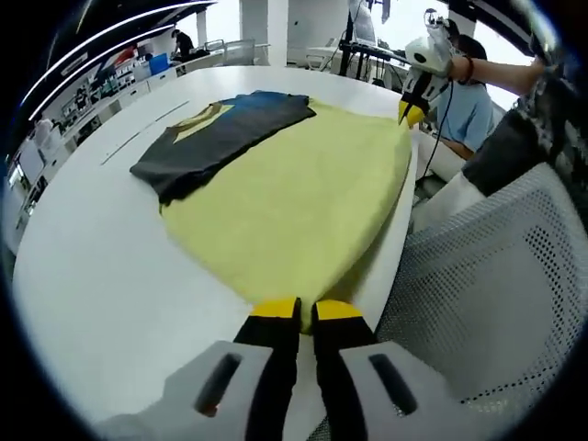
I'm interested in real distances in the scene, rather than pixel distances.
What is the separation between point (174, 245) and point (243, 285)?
95 millimetres

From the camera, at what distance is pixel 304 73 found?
0.54 meters

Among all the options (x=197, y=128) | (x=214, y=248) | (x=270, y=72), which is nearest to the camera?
(x=214, y=248)

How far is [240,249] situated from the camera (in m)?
0.15

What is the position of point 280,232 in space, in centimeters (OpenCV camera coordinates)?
(-1.8, 1.3, 16.1)

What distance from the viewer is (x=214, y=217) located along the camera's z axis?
0.17 m

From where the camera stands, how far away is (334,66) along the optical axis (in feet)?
6.22

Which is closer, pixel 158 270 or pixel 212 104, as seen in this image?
pixel 158 270

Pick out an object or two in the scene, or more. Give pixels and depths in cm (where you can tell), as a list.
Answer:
- folded dark shirt (216, 138): 25.2 cm
- white table (83, 248)

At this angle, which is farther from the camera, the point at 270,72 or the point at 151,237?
the point at 270,72

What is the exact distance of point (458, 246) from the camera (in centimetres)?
13.0

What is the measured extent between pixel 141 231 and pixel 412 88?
45.9 cm

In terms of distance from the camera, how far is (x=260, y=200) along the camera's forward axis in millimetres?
181

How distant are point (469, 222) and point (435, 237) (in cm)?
4.2

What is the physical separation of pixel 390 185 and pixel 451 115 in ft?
2.88

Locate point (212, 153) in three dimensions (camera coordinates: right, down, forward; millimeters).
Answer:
(-118, -83, 225)

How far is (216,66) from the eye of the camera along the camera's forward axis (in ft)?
6.40

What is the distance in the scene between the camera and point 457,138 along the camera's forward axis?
0.64 metres
